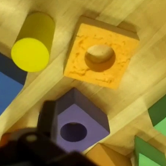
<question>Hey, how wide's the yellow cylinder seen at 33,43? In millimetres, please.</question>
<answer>Around 36 millimetres, I'd say.</answer>
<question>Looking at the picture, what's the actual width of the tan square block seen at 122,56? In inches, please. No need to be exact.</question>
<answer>About 3 inches across.</answer>
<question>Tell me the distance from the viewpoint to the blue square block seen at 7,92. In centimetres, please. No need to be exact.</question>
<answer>Somewhere near 34 centimetres.</answer>
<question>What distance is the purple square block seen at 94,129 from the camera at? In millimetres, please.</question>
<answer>Its depth is about 374 millimetres.</answer>
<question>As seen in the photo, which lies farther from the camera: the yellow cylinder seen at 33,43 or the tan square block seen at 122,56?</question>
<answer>It's the tan square block.</answer>
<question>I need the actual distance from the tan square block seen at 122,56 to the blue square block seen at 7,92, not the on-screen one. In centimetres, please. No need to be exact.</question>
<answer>About 15 centimetres, straight-line.</answer>
